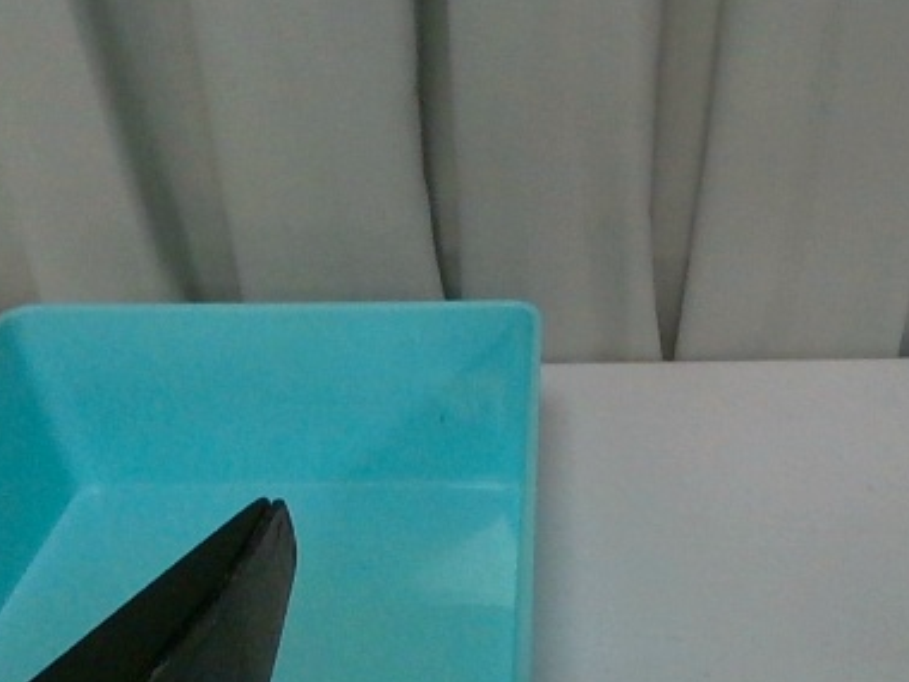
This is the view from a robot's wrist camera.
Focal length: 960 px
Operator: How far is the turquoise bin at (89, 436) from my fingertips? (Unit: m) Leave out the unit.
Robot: 0.435
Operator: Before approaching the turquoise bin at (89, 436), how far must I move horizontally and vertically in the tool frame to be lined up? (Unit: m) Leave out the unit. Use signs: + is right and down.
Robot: [-0.244, 0.215]
